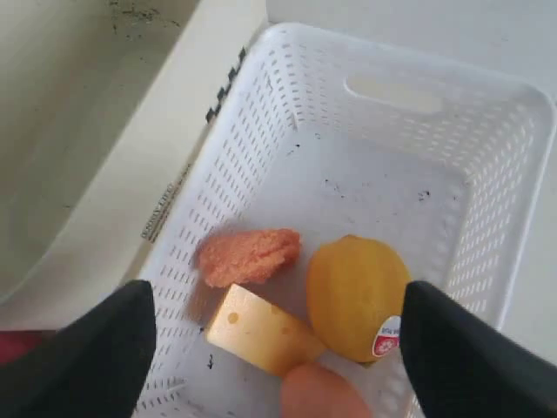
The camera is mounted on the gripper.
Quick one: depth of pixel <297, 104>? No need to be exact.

approx. 28 centimetres

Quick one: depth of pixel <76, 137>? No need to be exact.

approx. 32 centimetres

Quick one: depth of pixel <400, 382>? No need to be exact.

approx. 24 centimetres

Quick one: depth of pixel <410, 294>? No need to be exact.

approx. 11 centimetres

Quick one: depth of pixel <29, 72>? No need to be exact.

approx. 31 centimetres

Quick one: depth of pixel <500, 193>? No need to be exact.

approx. 21 centimetres

